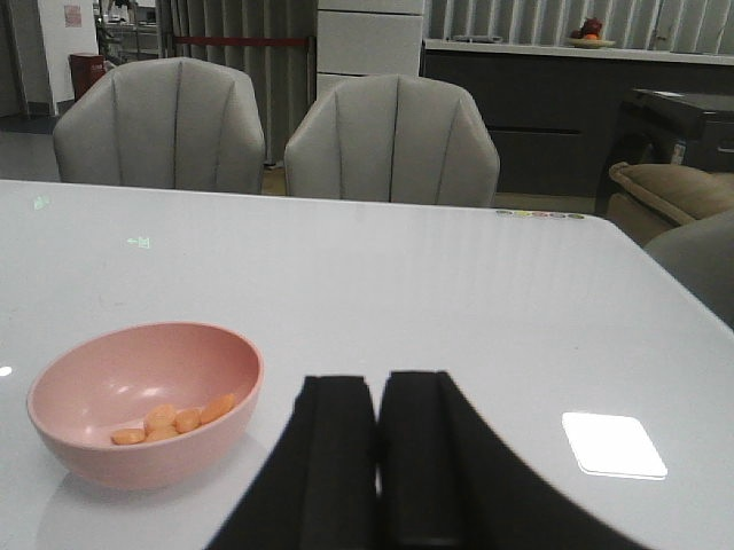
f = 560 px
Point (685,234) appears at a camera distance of 72.6 centimetres.
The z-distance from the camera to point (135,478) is 30.2 centimetres.
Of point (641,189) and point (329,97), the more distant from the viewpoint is point (641,189).
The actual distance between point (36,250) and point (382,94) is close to 84.6 centimetres.
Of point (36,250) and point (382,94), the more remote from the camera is point (382,94).
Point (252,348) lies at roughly 37.9 centimetres from the camera.
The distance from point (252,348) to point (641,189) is 135.7 centimetres.
